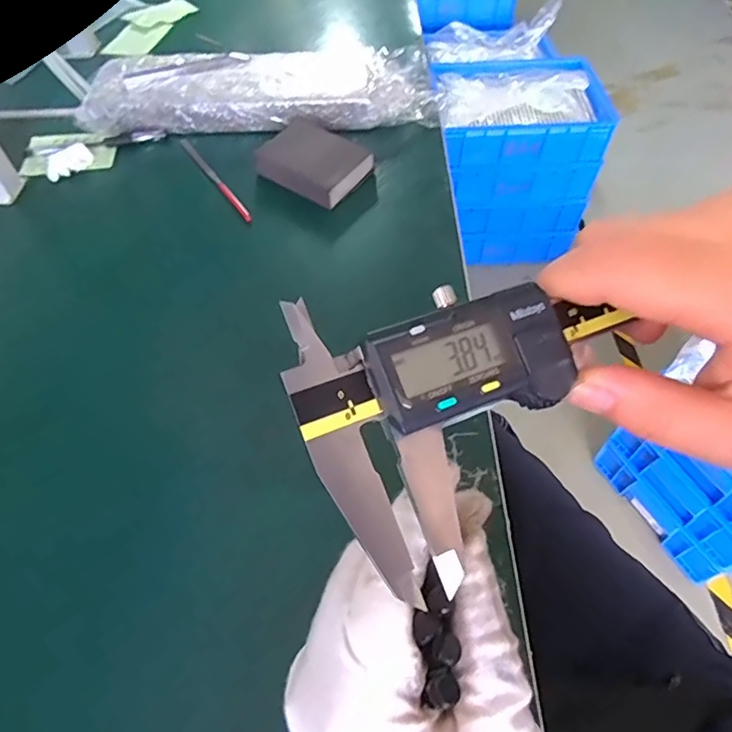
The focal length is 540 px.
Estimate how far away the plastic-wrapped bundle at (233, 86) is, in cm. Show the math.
Edge pixels: (83, 97), (434, 88)
Real span ≈ 38.4 cm
Span in pixels = √((434 − 83)² + (97 − 88)²) = 351 px
Depth = focal length × real span ÷ span in pixels = 540 × 38.4 ÷ 351 = 59.1 cm
